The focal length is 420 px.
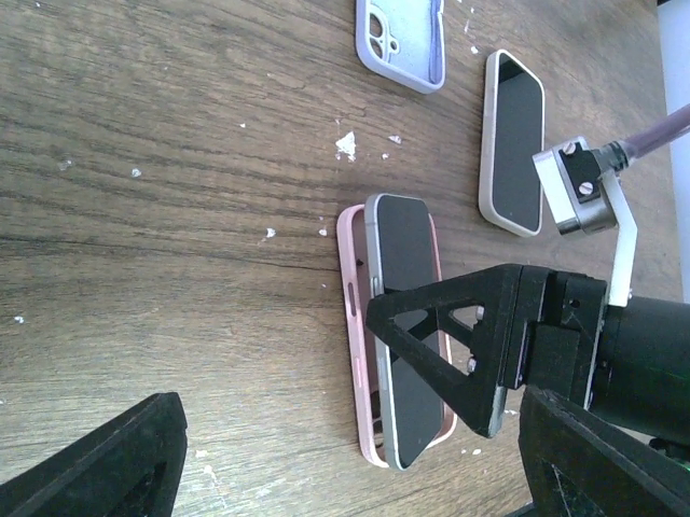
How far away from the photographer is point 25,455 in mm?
153

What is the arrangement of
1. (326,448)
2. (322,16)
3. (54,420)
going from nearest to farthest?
(54,420)
(326,448)
(322,16)

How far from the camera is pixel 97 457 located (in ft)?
0.21

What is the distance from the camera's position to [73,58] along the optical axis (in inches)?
6.85

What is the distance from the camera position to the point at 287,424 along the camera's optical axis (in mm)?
217

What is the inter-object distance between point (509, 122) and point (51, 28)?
1.019 feet

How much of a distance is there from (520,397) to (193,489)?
0.858 ft

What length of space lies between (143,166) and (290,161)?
0.08 meters

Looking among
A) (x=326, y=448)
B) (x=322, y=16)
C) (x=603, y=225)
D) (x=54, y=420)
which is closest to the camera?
(x=54, y=420)

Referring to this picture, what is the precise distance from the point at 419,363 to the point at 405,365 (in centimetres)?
4.8

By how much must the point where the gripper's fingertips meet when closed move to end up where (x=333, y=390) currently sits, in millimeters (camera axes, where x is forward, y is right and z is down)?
(141, -9, 37)

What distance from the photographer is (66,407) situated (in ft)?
0.53

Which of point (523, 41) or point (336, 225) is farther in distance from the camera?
point (523, 41)

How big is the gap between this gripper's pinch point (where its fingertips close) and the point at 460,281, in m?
0.10

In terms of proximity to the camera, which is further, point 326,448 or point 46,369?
point 326,448

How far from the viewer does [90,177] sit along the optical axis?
0.17m

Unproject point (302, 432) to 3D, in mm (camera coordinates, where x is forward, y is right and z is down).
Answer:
(222, -25, 90)

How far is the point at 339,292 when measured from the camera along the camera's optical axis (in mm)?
244

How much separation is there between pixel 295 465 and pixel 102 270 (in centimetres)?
13.4

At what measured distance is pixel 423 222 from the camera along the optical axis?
26.5cm

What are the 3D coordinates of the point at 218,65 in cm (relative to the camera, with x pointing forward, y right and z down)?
(21.2, -6.6, -10.0)

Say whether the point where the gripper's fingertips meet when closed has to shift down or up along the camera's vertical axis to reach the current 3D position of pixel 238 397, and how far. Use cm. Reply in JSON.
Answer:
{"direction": "down", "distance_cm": 3.1}

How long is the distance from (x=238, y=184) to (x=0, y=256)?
0.331ft

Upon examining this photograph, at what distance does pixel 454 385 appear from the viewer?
0.564 feet

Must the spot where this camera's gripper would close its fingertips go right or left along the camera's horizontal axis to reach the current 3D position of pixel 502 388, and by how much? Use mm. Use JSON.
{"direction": "right", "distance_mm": 58}

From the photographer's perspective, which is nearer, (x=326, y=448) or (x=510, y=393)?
(x=326, y=448)

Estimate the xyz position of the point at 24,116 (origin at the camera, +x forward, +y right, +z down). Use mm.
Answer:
(162, -126, -56)
